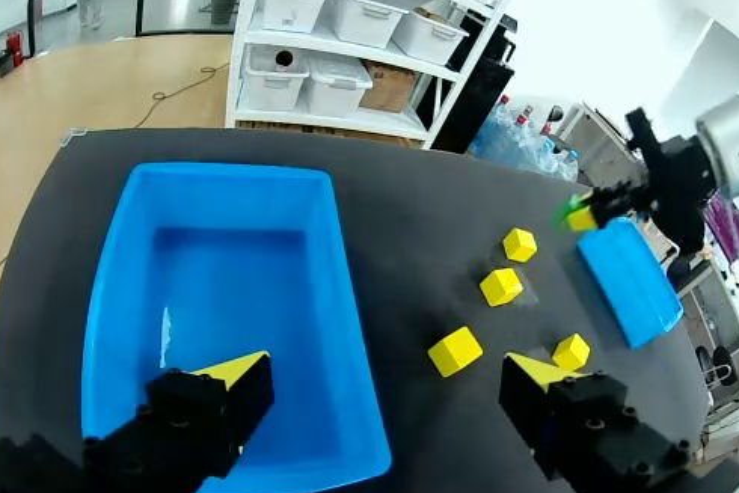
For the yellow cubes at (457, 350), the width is 43 millimeters.
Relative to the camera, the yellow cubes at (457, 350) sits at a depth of 248 millimeters.
